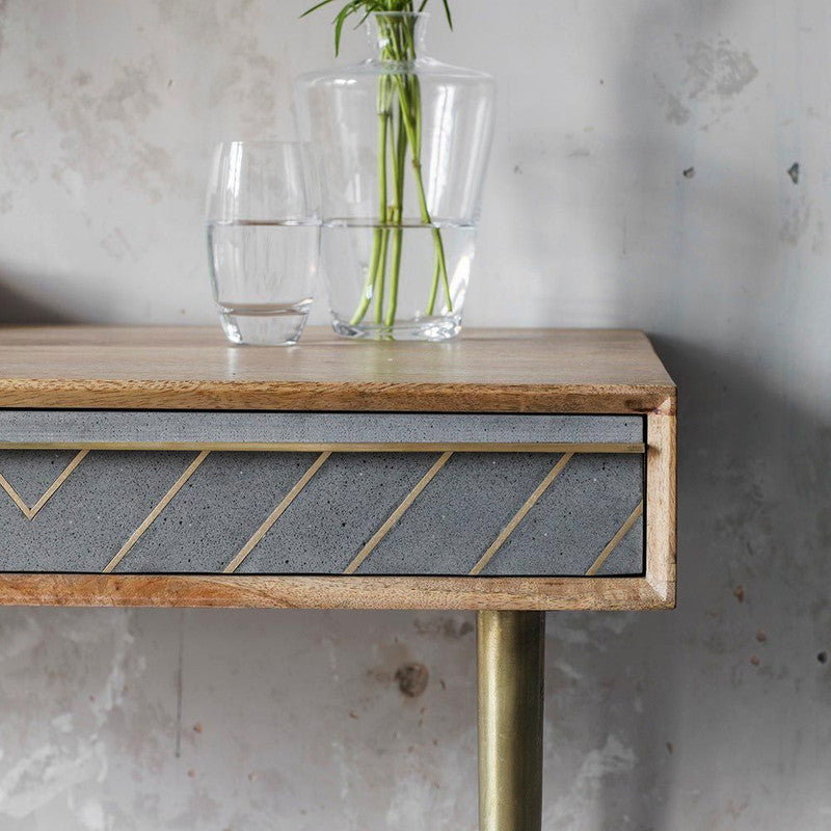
Q: What's the 3D distance the vase base at (x=402, y=329) to pixel (x=151, y=637)? (Unit: centimeters)
A: 34.2 cm
Q: how far away is the glass vase from the camera in this shot
(Unit: centimeters)
A: 103.3 cm
Q: does the drinking glass exceed 60 cm in distance from the camera
Reply YES or NO.
A: YES
Q: Depth ordering question: the wooden frame edge at (x=661, y=501) in front of the vase base relative to the camera? Reply YES or NO.
A: YES
